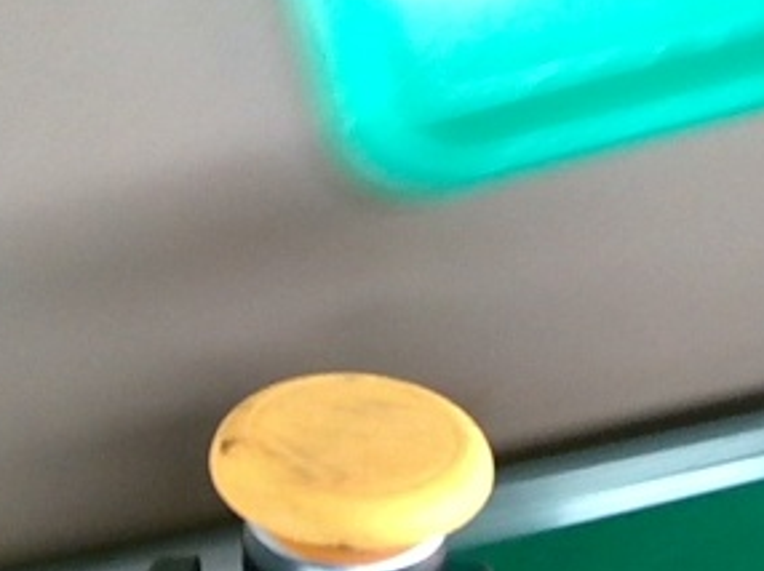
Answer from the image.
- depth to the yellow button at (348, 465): 6 inches.
